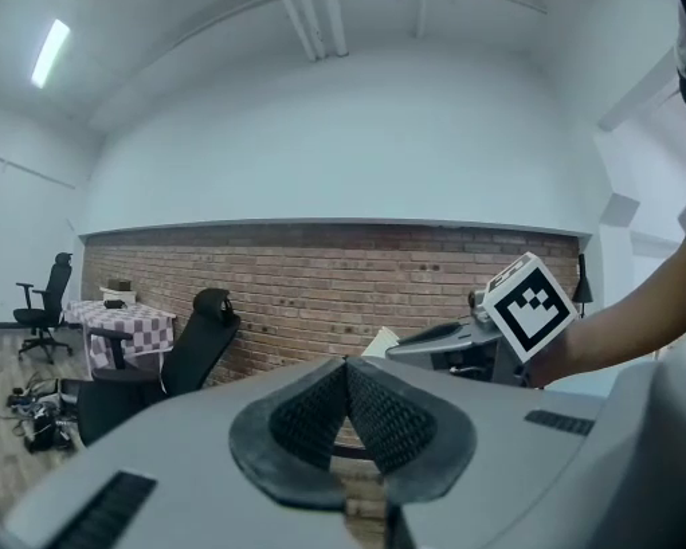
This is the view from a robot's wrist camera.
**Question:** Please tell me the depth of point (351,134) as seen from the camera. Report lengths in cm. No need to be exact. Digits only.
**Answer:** 99

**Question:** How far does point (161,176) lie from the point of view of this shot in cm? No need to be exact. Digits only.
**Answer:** 123

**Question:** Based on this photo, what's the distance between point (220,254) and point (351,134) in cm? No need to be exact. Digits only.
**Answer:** 111

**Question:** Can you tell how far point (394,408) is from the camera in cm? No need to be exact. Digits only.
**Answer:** 7

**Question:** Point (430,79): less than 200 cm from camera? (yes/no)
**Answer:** Yes.

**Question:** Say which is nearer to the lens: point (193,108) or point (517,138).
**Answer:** point (517,138)

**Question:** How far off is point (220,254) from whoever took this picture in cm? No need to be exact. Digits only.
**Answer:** 124

